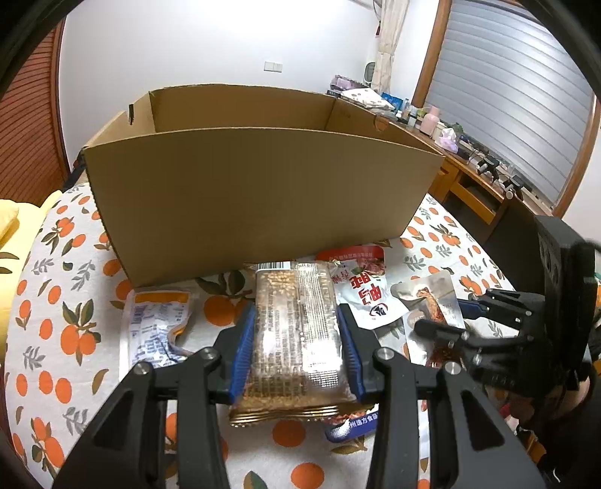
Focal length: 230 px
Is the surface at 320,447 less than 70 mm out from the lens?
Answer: Nope.
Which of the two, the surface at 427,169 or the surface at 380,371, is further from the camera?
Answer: surface at 427,169
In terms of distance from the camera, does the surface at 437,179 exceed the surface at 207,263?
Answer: Yep.
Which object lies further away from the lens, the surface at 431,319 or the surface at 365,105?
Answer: surface at 365,105
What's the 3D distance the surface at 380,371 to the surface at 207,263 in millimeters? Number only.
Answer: 148
